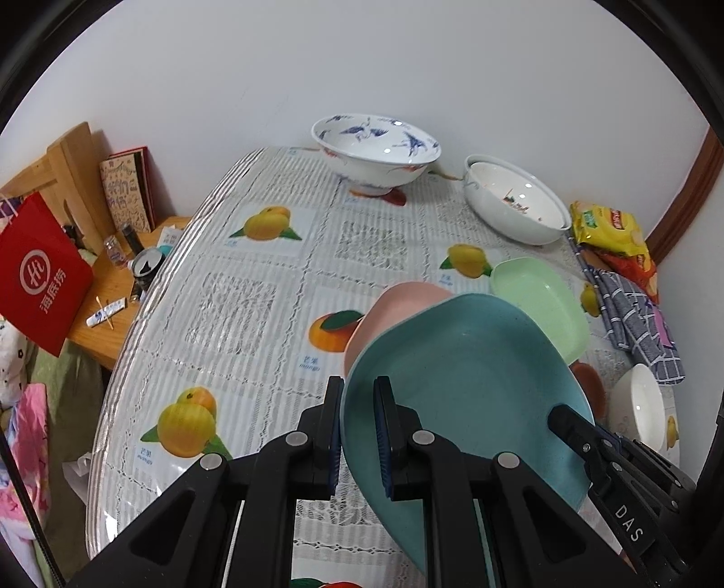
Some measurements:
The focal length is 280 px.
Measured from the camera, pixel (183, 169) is 46.2 centimeters away.
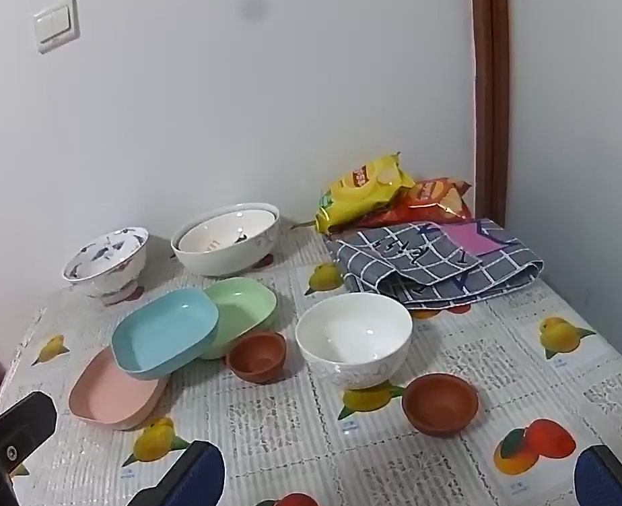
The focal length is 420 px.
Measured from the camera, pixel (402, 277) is 54.7 centimeters away.
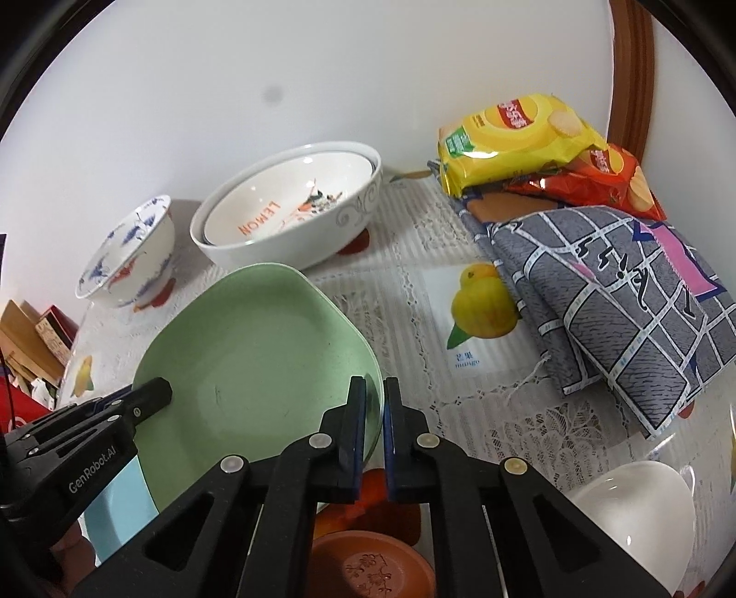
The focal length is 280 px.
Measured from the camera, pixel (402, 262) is 24.0 centimeters away.
